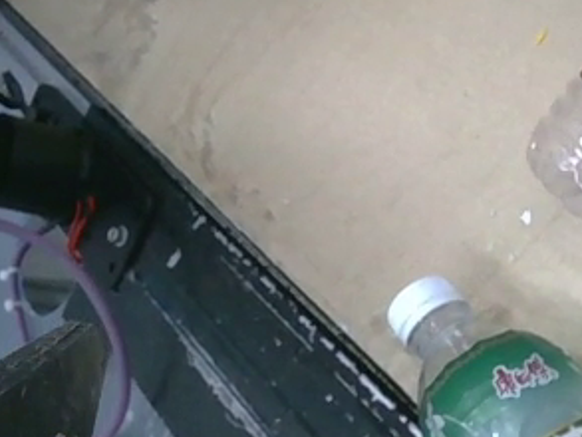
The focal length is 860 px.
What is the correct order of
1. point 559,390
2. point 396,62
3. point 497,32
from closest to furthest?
point 559,390, point 497,32, point 396,62

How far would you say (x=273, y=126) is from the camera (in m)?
0.487

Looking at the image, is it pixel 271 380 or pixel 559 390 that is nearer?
pixel 559 390

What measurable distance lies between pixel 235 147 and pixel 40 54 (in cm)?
27.2

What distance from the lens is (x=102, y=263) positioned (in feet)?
1.869

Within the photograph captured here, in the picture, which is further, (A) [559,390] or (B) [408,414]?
(B) [408,414]

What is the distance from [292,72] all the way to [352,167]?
7.8 cm

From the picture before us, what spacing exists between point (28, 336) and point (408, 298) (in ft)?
1.256

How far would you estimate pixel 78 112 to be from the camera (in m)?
0.647

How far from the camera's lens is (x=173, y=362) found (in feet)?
1.654

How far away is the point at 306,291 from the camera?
0.445 metres

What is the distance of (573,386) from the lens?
0.282 metres

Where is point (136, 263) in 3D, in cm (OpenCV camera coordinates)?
(-9.7, 2.9, 55.3)

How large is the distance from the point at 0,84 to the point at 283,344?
0.431 m

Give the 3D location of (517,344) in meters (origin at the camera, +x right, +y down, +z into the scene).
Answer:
(0.080, 0.044, 0.294)

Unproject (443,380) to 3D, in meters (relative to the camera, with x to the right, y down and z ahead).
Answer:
(0.054, 0.057, 0.298)

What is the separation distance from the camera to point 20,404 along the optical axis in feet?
0.382

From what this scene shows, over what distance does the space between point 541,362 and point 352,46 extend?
22.0 centimetres

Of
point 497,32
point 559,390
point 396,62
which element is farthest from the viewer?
point 396,62

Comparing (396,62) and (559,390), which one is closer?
(559,390)

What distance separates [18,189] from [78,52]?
152 mm

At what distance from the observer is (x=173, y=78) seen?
0.569m

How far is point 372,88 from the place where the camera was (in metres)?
0.434
